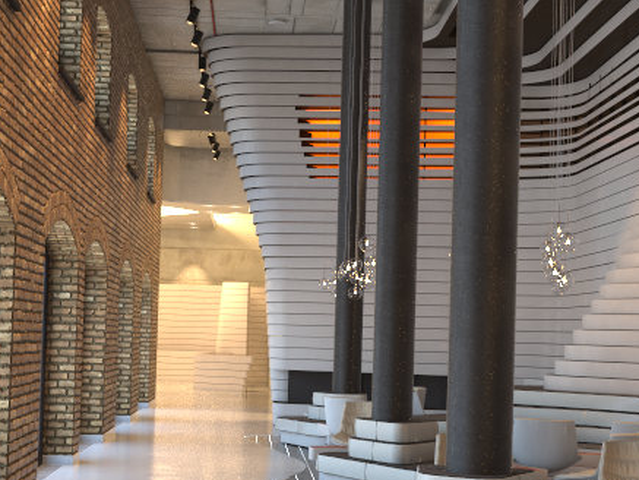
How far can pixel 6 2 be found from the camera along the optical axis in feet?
31.2

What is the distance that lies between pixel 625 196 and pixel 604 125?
198 centimetres

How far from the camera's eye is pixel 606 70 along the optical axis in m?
18.2

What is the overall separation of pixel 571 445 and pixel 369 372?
852 centimetres

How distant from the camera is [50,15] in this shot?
11.5 meters

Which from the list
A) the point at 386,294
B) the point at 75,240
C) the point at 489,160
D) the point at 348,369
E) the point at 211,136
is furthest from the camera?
the point at 211,136

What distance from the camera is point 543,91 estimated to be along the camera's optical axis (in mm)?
19955

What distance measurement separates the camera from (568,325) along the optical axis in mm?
18968

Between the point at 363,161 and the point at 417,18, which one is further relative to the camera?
the point at 363,161

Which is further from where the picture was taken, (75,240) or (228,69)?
(228,69)

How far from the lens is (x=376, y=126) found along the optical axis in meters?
20.2

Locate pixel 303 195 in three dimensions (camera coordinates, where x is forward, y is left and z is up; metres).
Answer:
(20.30, 0.25, 0.69)

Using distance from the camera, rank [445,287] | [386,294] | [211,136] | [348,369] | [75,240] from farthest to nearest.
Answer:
[211,136] → [445,287] → [348,369] → [75,240] → [386,294]

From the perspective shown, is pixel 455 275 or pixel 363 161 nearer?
pixel 455 275

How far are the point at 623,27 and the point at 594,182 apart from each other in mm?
2519

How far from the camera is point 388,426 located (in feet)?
37.3

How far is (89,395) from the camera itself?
16539 mm

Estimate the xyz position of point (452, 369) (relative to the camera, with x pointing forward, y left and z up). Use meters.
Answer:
(7.27, -0.75, -0.73)

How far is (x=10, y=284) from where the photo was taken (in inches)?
395

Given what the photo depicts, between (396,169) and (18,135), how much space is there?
3448 mm

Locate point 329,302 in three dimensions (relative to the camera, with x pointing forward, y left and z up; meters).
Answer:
(20.27, -0.16, -0.98)

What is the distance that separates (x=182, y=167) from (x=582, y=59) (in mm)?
16381

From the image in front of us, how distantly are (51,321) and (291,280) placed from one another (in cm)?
708
